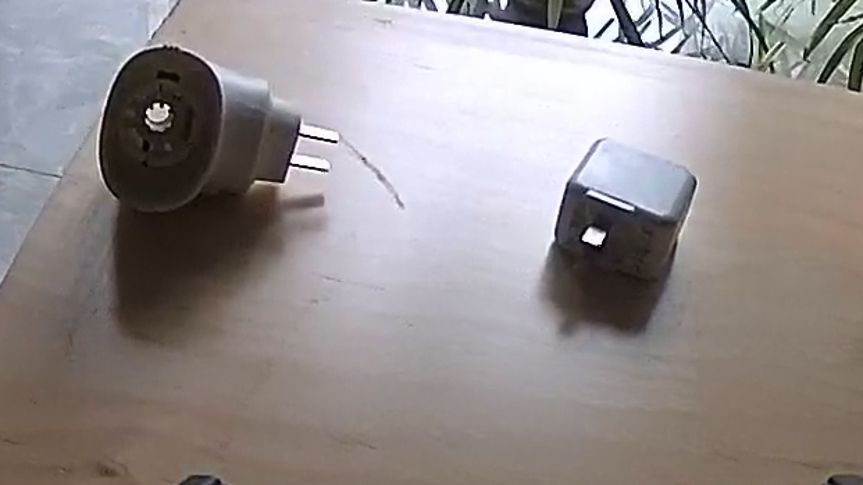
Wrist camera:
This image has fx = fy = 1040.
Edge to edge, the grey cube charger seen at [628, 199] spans 1.5 inches.
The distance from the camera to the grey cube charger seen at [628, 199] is 13.3 inches.
